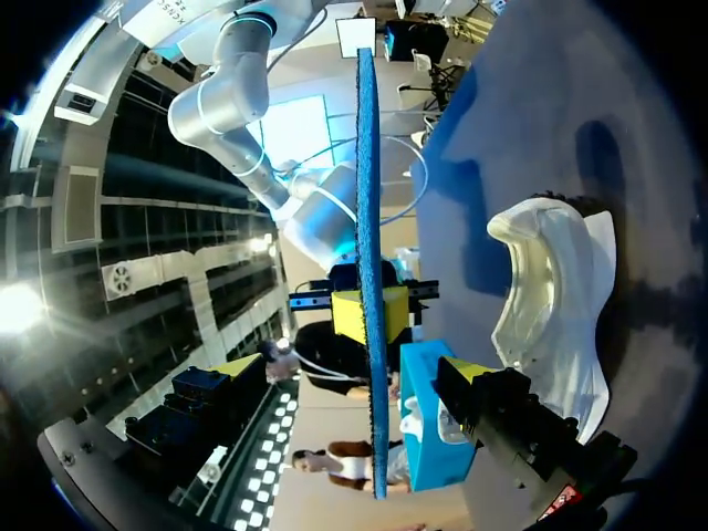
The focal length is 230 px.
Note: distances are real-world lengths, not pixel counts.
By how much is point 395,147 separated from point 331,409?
2.77m

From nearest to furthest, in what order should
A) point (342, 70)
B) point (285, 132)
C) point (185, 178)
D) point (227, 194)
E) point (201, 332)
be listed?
point (285, 132), point (342, 70), point (185, 178), point (201, 332), point (227, 194)

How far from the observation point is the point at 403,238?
7.529 feet

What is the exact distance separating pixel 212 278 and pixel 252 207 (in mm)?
2429

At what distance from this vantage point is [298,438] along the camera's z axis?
77.12 inches

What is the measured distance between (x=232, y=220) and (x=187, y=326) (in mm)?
2831

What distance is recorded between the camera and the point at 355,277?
0.21 m

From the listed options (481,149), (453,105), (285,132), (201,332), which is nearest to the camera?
(481,149)

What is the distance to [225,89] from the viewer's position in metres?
0.24

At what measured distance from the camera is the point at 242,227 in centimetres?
555.2

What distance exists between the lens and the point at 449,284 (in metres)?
0.61

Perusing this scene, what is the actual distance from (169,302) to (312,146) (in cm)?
375.9

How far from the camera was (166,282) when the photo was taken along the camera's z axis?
128.68 inches

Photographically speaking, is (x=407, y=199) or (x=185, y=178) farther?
(x=185, y=178)

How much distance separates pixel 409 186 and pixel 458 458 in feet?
7.02

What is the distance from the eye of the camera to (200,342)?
3.86 meters

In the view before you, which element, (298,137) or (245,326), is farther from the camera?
(245,326)

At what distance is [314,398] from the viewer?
2.35 m

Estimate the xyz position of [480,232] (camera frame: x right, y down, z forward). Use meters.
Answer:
(0.248, -0.074, 0.401)

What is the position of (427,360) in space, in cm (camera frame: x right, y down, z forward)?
(20.7, 24.5, 58.9)

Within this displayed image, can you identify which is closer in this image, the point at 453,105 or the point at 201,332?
the point at 453,105

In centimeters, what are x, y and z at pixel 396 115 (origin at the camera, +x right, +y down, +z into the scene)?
(41.5, -145.0, 181.2)

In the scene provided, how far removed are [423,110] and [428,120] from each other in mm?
576
